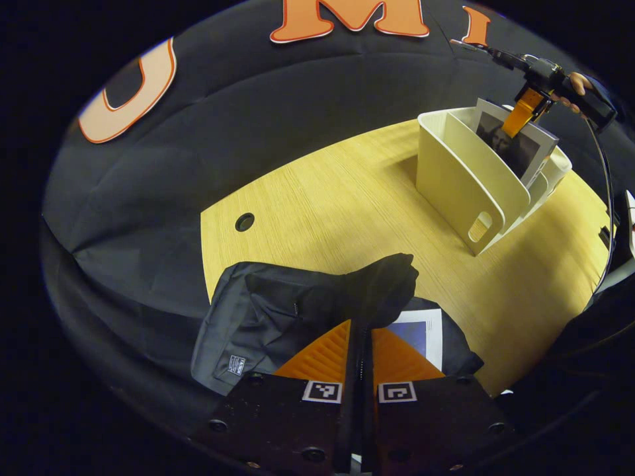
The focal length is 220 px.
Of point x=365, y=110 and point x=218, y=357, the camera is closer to point x=218, y=357.
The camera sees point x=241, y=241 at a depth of 20 inches.
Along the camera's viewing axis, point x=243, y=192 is 23 inches out.
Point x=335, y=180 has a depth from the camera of 20 inches.
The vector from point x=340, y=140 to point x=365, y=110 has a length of 5 inches.
